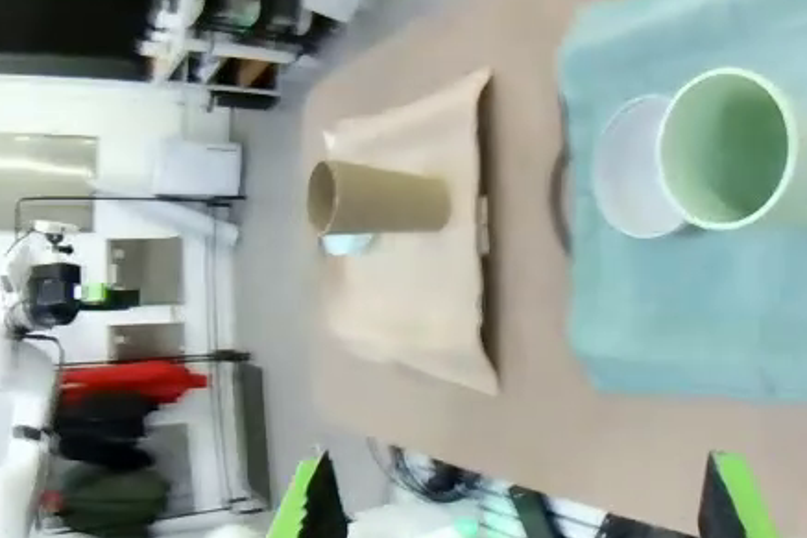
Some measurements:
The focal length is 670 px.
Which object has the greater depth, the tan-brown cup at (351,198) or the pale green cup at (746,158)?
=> The tan-brown cup.
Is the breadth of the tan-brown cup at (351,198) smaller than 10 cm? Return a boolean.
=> True
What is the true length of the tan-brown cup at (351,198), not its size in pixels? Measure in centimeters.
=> 16.8 cm.
